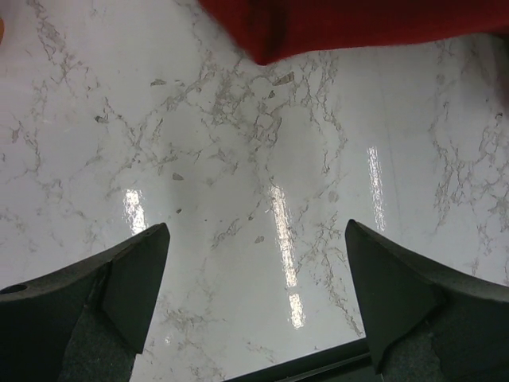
If the photo were rotated 180 degrees, which side would the marble at pixel <140, 122> end up on, left or right? -> right
Of the two upright gridlines in a rule-of-thirds overlay, which one, left or right, is closer to the marble at pixel <140, 122>? -> left
